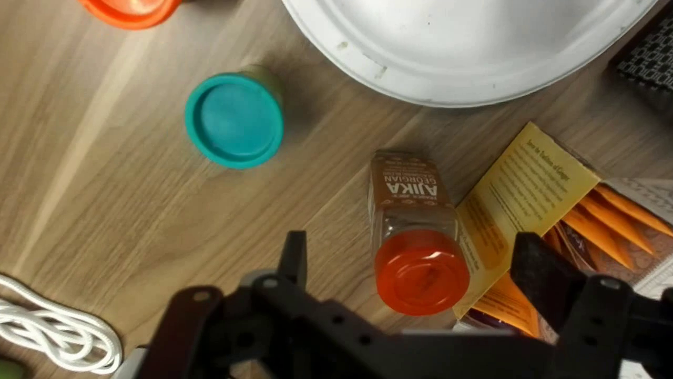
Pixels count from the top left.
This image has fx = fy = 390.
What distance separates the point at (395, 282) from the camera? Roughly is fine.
Roughly 18 cm
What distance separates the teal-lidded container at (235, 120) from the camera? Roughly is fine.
Roughly 20 cm
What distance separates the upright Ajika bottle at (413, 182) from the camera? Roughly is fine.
Roughly 22 cm
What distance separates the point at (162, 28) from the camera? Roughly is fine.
Roughly 23 cm
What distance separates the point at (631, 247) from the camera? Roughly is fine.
Roughly 21 cm
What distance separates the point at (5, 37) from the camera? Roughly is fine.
Roughly 23 cm
